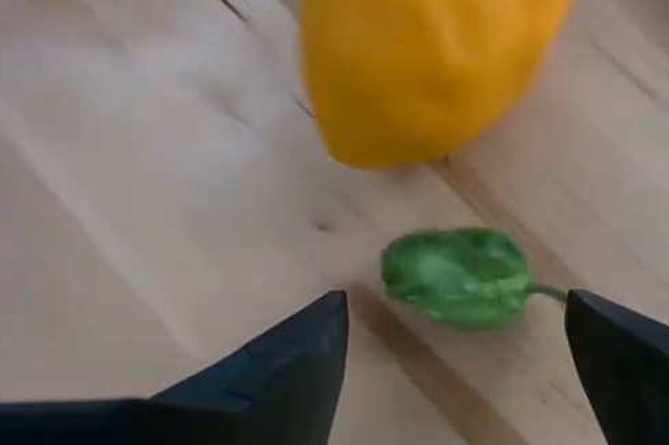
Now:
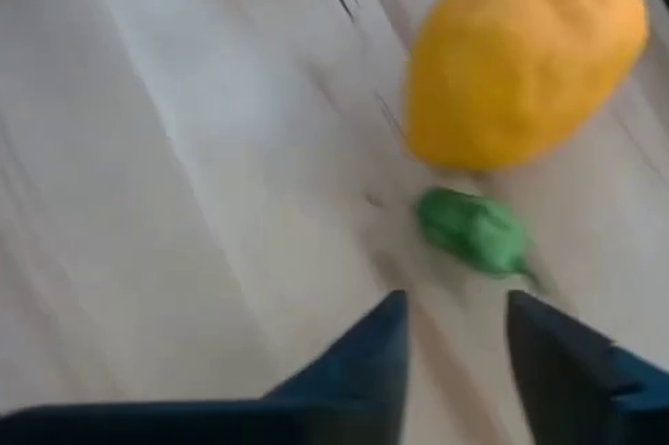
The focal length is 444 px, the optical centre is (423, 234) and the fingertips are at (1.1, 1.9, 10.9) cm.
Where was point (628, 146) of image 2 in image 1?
[614, 72]
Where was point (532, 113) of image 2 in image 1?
[466, 70]
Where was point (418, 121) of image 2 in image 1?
[330, 121]
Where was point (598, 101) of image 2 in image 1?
[553, 24]
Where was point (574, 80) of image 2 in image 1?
[509, 7]
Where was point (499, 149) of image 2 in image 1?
[443, 127]
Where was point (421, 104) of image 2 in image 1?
[325, 98]
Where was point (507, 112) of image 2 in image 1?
[435, 77]
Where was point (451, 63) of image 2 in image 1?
[341, 33]
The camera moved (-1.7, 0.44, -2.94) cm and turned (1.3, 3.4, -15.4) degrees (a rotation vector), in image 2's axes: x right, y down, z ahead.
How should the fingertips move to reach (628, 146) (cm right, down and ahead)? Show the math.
Same point in image 1: (614, 72)
Lens distortion: small
Corrected for the turn = (614, 72) rotated by (-1.3, -3.4, 15.4) degrees = (616, 138)
Shift in x = 616 − 628 = -12 px
Pixels from centre = 616 − 423 = 193 px
Depth = (focal length × move right − pixels from centre × move ahead) ÷ shift = (444 × (-1.7) − 193 × (-2.94)) ÷ (-12) = (-754.8 − (-567.42)) ÷ (-12) = -187.38 ÷ (-12) = 15.6 cm
Right of the camera = (x − centre x) × depth ÷ focal length = (628 − 423) × 15.6 ÷ 444 = 7.2 cm
Down from the camera = (y − centre y) × depth ÷ focal length = (146 − 234) × 15.6 ÷ 444 = -3.1 cm
From the fingertips = (right, down, depth) − fingertips = (7.2, -3.1, 15.6) − (1.1, 1.9, 10.9) = (6.1, -5.0, 4.7) cm
Between the fingers? no
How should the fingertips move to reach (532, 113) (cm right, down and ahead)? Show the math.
Same point in image 1: (466, 70)
Lens distortion: small
Corrected for the turn = (466, 70) rotated by (-1.3, -3.4, 15.4) degrees = (480, 96)
Shift in x = 480 − 532 = -52 px
Pixels from centre = 480 − 423 = 57 px
Depth = (focal length × move right − pixels from centre × move ahead) ÷ shift = (444 × (-1.7) − 57 × (-2.94)) ÷ (-52) = (-754.8 − (-167.58)) ÷ (-52) = -587.22 ÷ (-52) = 11.3 cm
Right of the camera = (x − centre x) × depth ÷ focal length = (532 − 423) × 11.3 ÷ 444 = 2.8 cm
Down from the camera = (y − centre y) × depth ÷ focal length = (113 − 234) × 11.3 ÷ 444 = -3.1 cm
From the fingertips = (right, down, depth) − fingertips = (2.8, -3.1, 11.3) − (1.1, 1.9, 10.9) = (1.7, -5.0, 0.4) cm
Between the fingers? no
